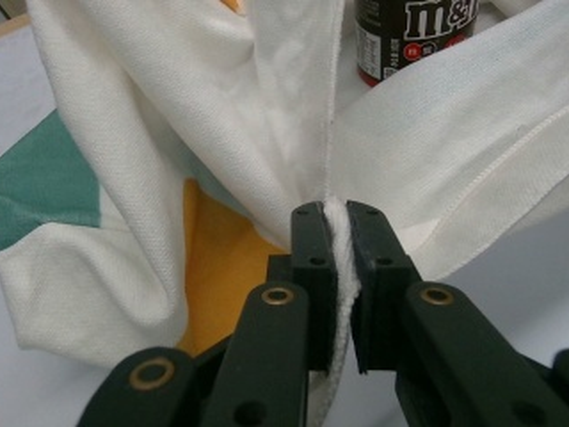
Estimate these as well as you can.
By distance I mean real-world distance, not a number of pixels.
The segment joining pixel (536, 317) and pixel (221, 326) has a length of 122 millimeters.
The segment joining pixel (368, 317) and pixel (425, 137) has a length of 105 millimeters.
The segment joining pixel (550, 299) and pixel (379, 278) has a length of 111 millimeters.
